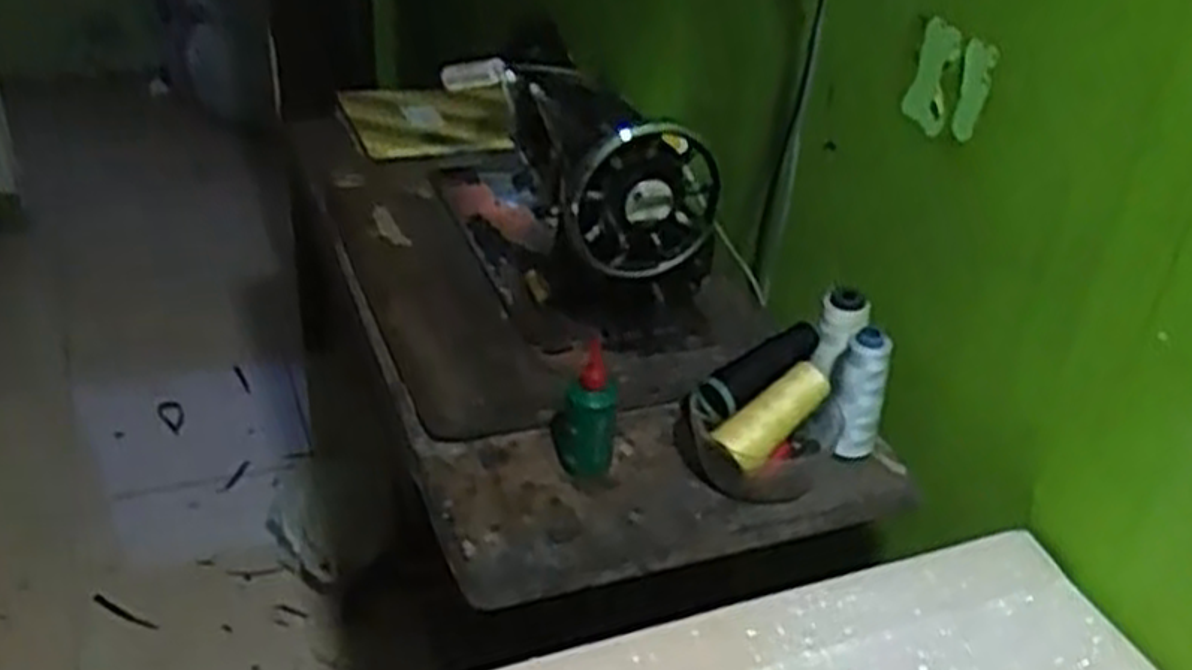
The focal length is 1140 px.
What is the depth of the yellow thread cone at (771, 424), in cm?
90.9
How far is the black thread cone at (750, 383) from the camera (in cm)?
93.2
